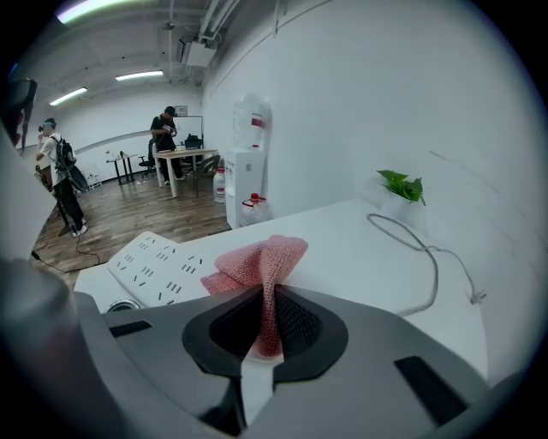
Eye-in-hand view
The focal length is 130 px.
Point to the cloth.
(261, 261)

Locate any strip with one point.
(158, 266)

Let me know the depth of the spot at (351, 237). Round it. Tell me briefly.
Looks like 27 cm.

